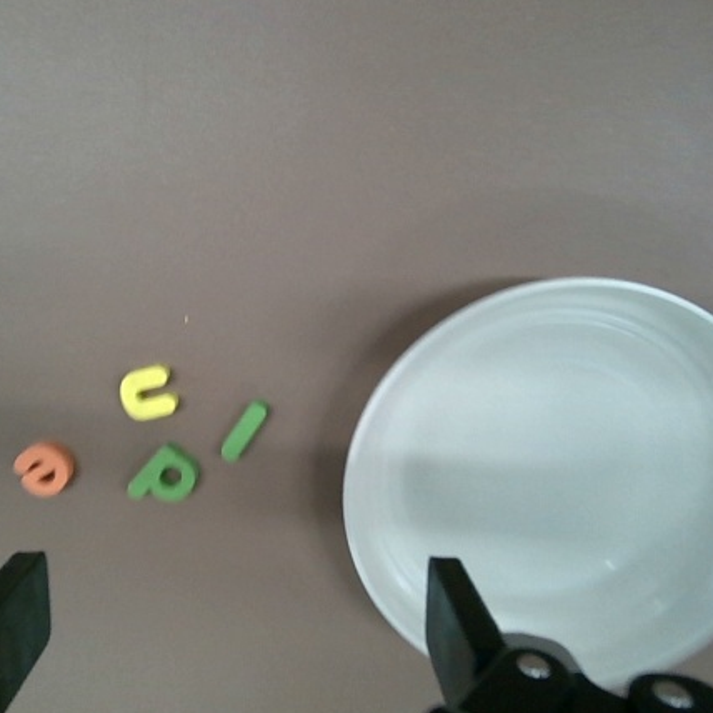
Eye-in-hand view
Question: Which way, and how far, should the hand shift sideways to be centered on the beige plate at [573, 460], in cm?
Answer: right 14.9 cm

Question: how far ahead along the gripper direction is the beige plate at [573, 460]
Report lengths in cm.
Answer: around 13.8 cm

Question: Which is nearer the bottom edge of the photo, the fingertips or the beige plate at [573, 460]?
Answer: the fingertips

